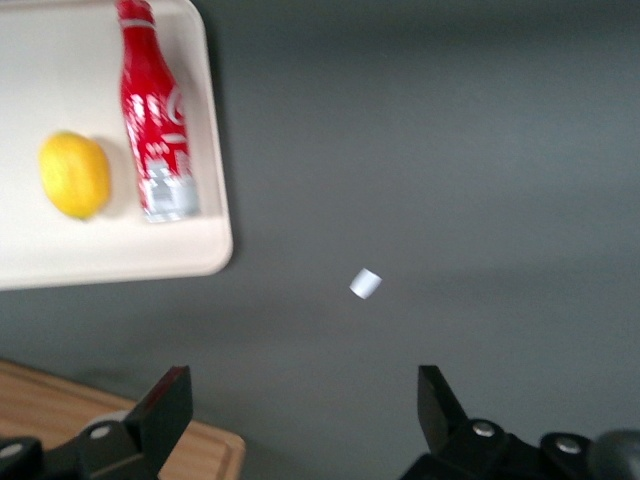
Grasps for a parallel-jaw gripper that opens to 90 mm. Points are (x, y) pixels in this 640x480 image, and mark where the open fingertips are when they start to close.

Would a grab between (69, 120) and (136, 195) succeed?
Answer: No

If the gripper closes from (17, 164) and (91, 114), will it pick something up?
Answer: No

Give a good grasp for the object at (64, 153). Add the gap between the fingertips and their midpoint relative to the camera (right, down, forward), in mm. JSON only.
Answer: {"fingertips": [[36, 176], [129, 180]], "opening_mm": 89, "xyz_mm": [-231, -60, 365]}

